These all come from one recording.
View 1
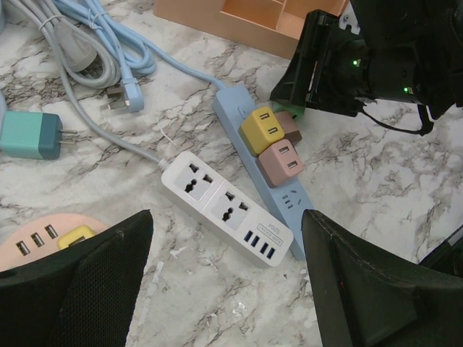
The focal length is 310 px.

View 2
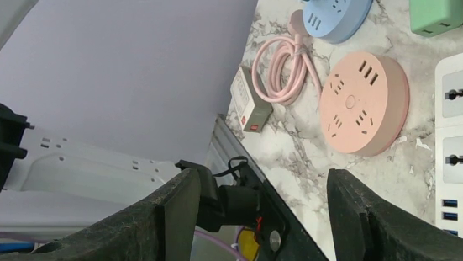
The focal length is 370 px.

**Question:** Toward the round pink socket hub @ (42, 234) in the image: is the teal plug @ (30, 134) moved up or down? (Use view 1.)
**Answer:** down

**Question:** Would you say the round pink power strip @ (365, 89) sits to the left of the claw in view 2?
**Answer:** No.

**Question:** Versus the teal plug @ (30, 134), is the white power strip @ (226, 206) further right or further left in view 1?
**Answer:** right

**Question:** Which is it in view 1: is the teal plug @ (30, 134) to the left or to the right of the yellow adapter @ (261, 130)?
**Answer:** left

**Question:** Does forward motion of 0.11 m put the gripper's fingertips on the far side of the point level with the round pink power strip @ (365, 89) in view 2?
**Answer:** No.

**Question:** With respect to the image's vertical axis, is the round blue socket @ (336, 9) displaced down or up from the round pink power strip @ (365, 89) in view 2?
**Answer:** up

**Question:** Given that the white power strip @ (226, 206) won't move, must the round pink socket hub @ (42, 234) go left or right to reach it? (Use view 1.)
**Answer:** right

